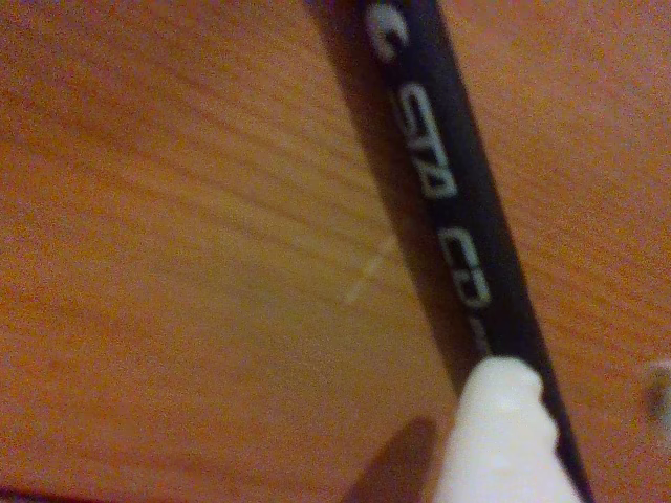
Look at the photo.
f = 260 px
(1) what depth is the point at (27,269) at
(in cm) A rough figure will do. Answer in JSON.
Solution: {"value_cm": 7}
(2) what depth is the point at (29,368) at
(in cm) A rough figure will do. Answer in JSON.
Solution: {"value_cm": 8}
